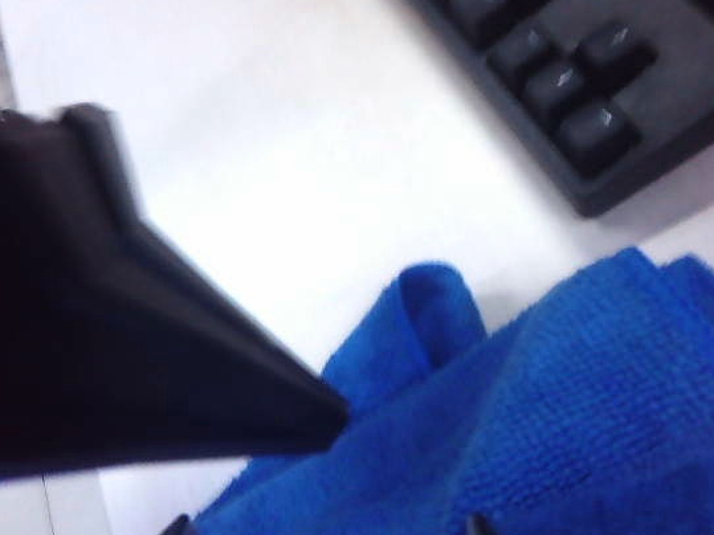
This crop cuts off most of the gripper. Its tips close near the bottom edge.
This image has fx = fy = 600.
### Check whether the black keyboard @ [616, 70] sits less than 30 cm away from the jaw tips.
Yes.

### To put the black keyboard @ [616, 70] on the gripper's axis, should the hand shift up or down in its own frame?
Up.

